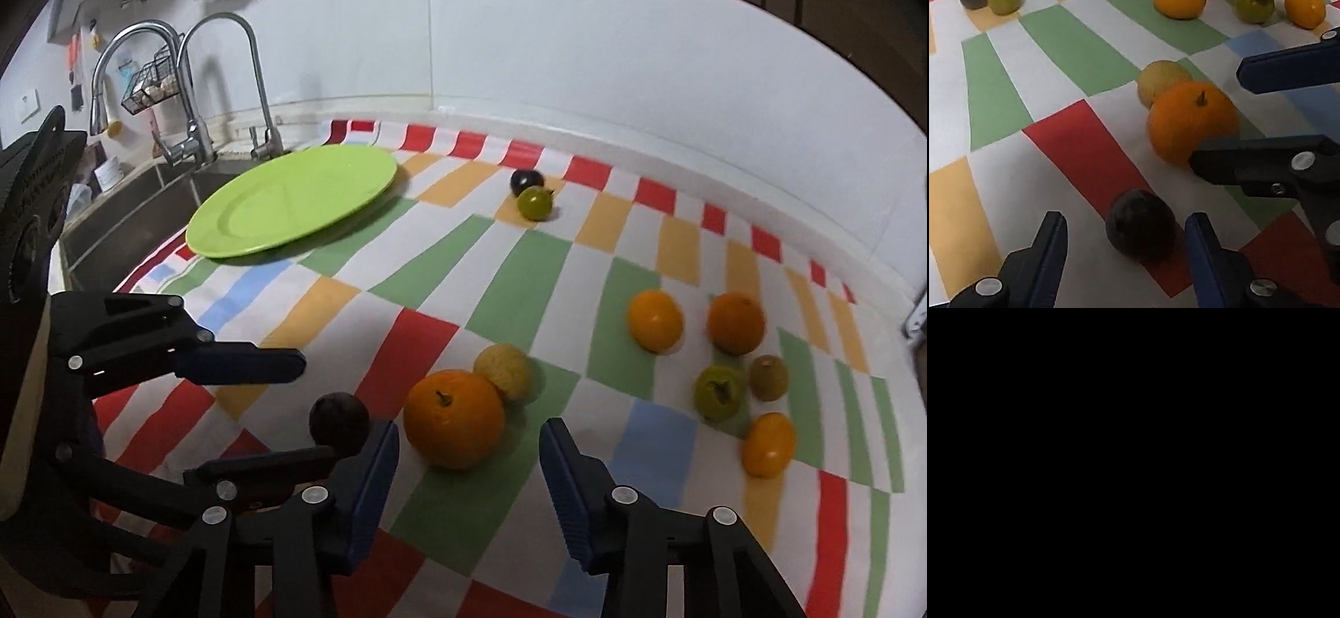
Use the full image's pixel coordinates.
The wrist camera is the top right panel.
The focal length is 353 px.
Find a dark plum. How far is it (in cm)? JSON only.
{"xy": [1140, 225], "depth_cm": 12.2}
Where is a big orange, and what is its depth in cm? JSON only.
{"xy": [1191, 122], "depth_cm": 13.8}
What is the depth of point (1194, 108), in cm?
13.9
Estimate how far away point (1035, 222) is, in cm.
14.4
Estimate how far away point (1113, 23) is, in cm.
24.3
